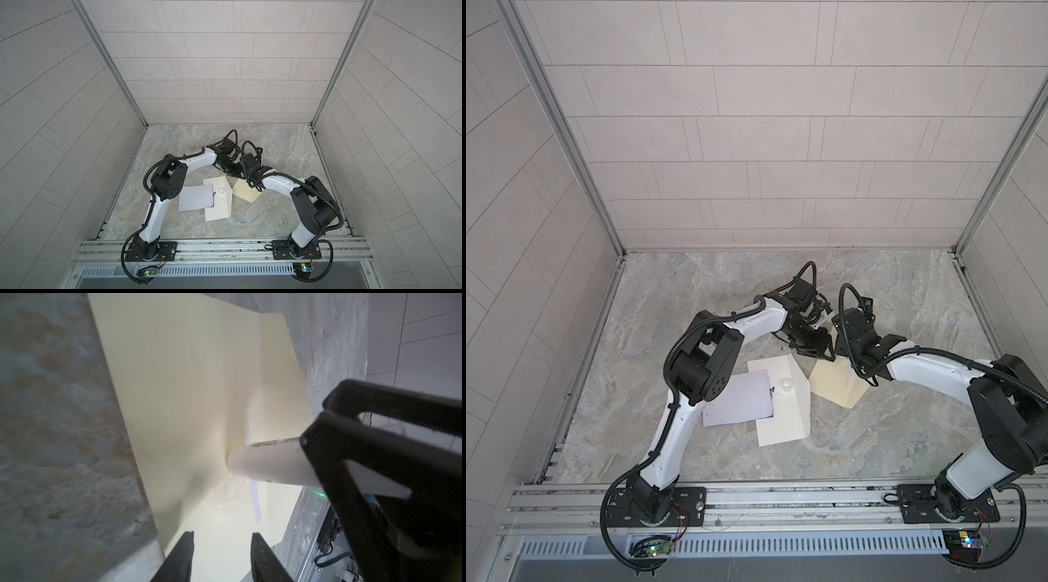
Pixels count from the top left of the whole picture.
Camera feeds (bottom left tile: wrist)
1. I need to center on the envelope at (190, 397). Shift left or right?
left
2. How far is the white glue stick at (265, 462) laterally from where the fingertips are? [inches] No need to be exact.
right: 1
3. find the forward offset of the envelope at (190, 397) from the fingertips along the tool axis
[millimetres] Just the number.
35
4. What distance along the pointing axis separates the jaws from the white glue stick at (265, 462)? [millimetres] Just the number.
22
